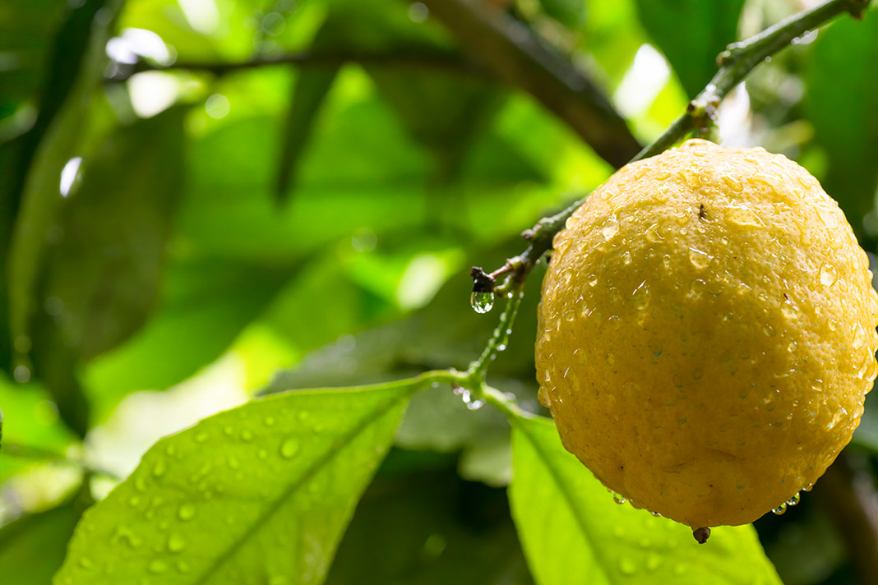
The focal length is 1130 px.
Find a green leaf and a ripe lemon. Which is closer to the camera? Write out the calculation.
Green leaf: pixel (117, 234), depth ~ 40.6 cm
Ripe lemon: pixel (707, 332), depth ~ 21.9 cm
Compare the depths: 21.9 < 40.6
Closer to the camera: ripe lemon
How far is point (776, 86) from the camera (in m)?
0.48
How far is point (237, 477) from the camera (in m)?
0.26
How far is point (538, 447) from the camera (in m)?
0.27
